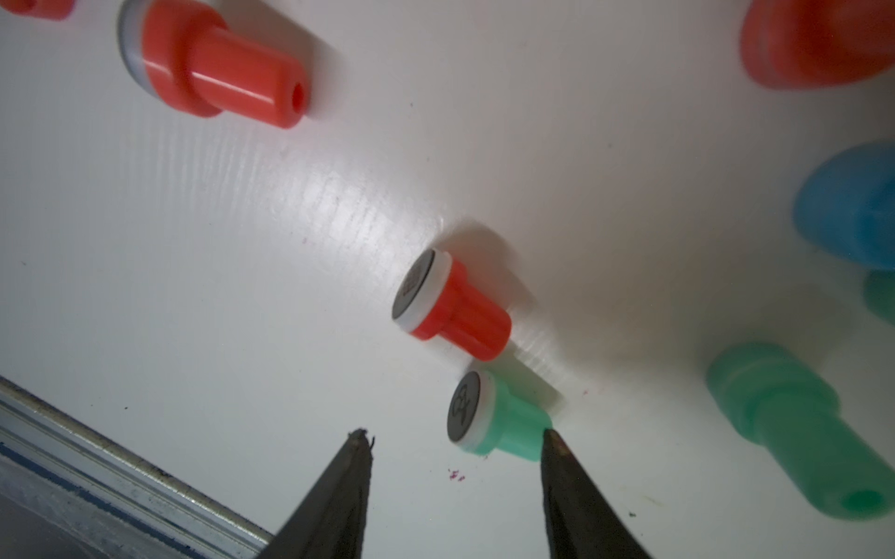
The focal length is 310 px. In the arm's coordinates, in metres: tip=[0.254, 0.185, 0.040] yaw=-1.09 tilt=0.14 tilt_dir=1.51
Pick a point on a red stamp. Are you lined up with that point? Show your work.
Red stamp: at (453, 308)
Spot straight below the gripper: (462, 412)
Gap right in the image ≈ -0.003 m
Gap up in the image ≈ 0.039 m
Image right, in the arm's axes = (cos(yaw), sin(yaw)) = (cos(-1.09), sin(-1.09)) = (0.462, -0.887)
Image up, in the arm's axes = (-sin(yaw), cos(yaw)) = (0.887, 0.462)
Move = gap right · image right + gap up · image up = -0.003 · (0.462, -0.887) + 0.039 · (0.887, 0.462) = (0.033, 0.021) m
New position = tip + move = (0.254, 0.185) + (0.033, 0.021) = (0.287, 0.206) m
Length of the move = √(0.033² + 0.021²) = 0.039 m
Lined up (within 0.02 m)? 0.039 ≥ 0.02, so no
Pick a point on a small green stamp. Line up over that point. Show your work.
Small green stamp: at (499, 415)
Spot straight below the gripper: (462, 412)
Gap right in the image ≈ 0.013 m
Gap up in the image ≈ 0.002 m
Image right, in the arm's axes = (cos(yaw), sin(yaw)) = (cos(-1.09), sin(-1.09)) = (0.462, -0.887)
Image up, in the arm's axes = (-sin(yaw), cos(yaw)) = (0.887, 0.462)
Move = gap right · image right + gap up · image up = 0.013 · (0.462, -0.887) + 0.002 · (0.887, 0.462) = (0.008, -0.011) m
New position = tip + move = (0.254, 0.185) + (0.008, -0.011) = (0.262, 0.174) m
Length of the move = √(0.008² + (-0.011)²) = 0.014 m
Lined up before the move (within 0.02 m)? 0.014 < 0.02, so yes
